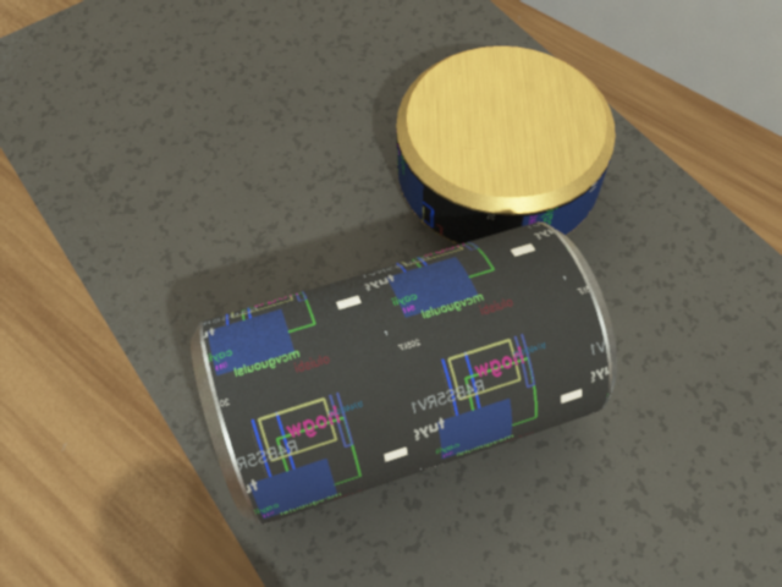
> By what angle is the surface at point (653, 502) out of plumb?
90 degrees.
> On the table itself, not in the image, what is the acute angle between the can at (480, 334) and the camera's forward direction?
74 degrees.
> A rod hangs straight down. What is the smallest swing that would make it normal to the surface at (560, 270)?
0 degrees.
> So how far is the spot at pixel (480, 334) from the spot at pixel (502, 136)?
10.5 cm.
